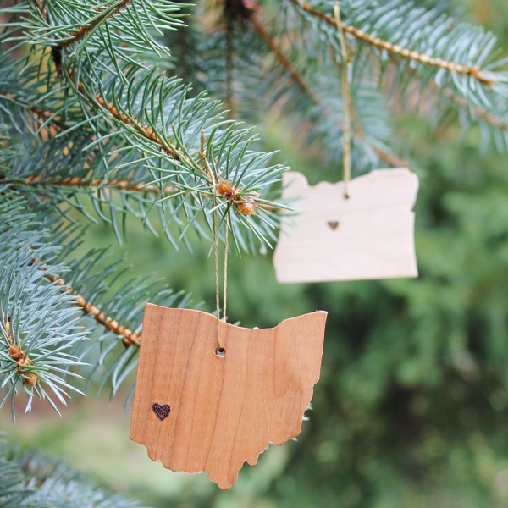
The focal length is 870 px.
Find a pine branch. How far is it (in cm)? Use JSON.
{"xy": [311, 92], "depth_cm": 57.6}
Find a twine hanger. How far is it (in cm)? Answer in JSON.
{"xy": [216, 251], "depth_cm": 35.5}
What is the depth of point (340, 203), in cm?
46.4
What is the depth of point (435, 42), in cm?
46.0
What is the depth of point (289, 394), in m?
0.348
